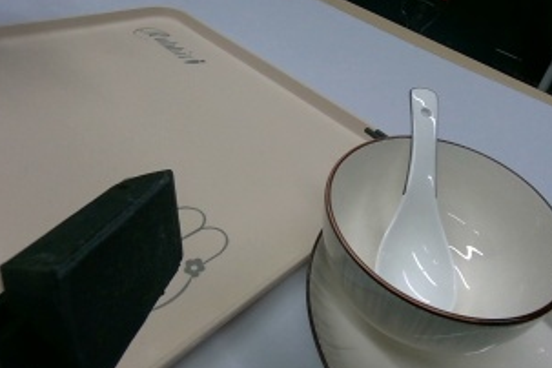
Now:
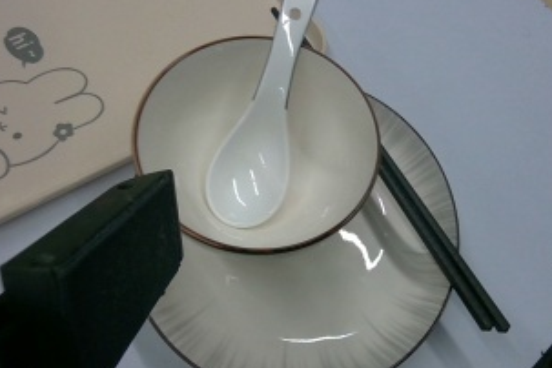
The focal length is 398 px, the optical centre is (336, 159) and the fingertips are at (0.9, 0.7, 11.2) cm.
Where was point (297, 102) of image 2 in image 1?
[443, 193]
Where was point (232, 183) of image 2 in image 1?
[403, 276]
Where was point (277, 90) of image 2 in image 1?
[426, 179]
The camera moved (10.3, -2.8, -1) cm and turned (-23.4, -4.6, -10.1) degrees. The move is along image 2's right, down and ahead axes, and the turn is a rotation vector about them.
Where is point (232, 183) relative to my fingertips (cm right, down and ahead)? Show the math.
Same point in image 1: (403, 276)
Lens distortion: small
Corrected for the turn = (403, 276) rotated by (23.4, 4.6, 10.1) degrees = (426, 124)
Parallax in x = 426 − 232 = 194 px
Pixels from centre = 426 − 336 = 90 px
Depth = (focal length × move right − pixels from centre × move ahead) ÷ parallax = (398 × 10.3 − 90 × (-1)) ÷ 194 = (4099.4 − (-90)) ÷ 194 = 4189.4 ÷ 194 = 21.6 cm
Right of the camera = (x − centre x) × depth ÷ focal length = (232 − 336) × 21.6 ÷ 398 = -5.6 cm
Down from the camera = (y − centre y) × depth ÷ focal length = (183 − 159) × 21.6 ÷ 398 = 1.3 cm
From the fingertips = (right, down, depth) − fingertips = (-5.6, 1.3, 21.6) − (0.9, 0.7, 11.2) = (-6.5, 0.6, 10.4) cm
Between the fingers? no
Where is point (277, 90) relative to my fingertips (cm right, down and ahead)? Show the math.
Same point in image 1: (426, 179)
Lens distortion: small
Corrected for the turn = (426, 179) rotated by (23.4, 4.6, 10.1) degrees = (477, 30)
Parallax in x = 477 − 277 = 200 px
Pixels from centre = 477 − 336 = 141 px
Depth = (focal length × move right − pixels from centre × move ahead) ÷ parallax = (398 × 10.3 − 141 × (-1)) ÷ 200 = (4099.4 − (-141)) ÷ 200 = 4240.4 ÷ 200 = 21.2 cm
Right of the camera = (x − centre x) × depth ÷ focal length = (277 − 336) × 21.2 ÷ 398 = -3.1 cm
Down from the camera = (y − centre y) × depth ÷ focal length = (90 − 159) × 21.2 ÷ 398 = -3.7 cm
From the fingertips = (right, down, depth) − fingertips = (-3.1, -3.7, 21.2) − (0.9, 0.7, 11.2) = (-4.0, -4.4, 10.0) cm
Between the fingers? no
